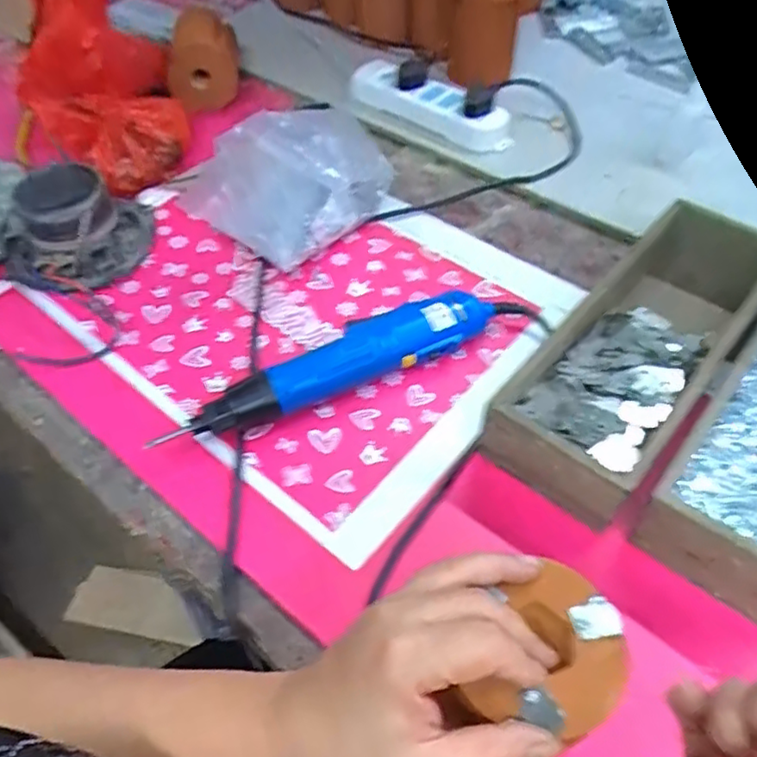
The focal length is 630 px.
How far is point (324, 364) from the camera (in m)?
0.460
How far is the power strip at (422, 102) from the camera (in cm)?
72.9
